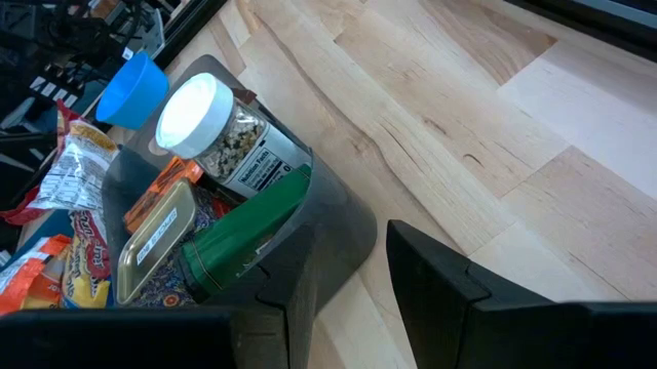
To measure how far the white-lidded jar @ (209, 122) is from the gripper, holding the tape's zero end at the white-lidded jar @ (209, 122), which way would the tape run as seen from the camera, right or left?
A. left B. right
B
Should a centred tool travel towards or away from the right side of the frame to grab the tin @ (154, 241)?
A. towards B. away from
B
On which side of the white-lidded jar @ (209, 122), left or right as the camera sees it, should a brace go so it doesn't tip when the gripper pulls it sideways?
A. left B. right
B
